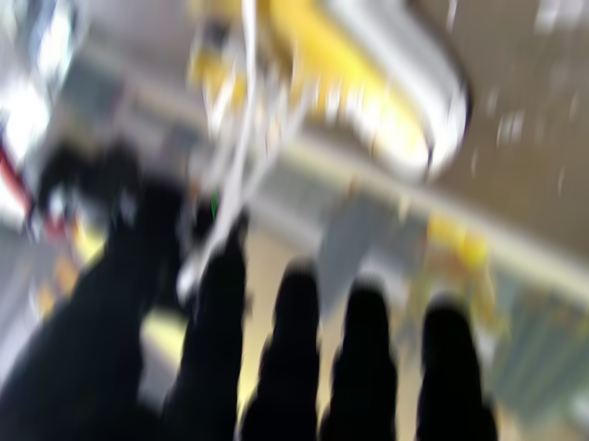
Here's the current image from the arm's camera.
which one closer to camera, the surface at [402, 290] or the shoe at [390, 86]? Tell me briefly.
The nearer one is the shoe at [390, 86].
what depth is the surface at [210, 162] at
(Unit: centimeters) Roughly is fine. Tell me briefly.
It's roughly 74 cm from the lens.
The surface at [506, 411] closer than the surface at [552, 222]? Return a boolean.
False
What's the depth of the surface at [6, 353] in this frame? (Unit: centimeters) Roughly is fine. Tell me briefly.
About 91 cm from the camera.
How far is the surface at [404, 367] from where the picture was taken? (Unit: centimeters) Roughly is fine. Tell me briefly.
Somewhere near 52 cm.
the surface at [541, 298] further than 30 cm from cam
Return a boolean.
True
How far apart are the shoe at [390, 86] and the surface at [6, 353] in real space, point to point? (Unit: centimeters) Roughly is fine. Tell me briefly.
I get 123 cm.
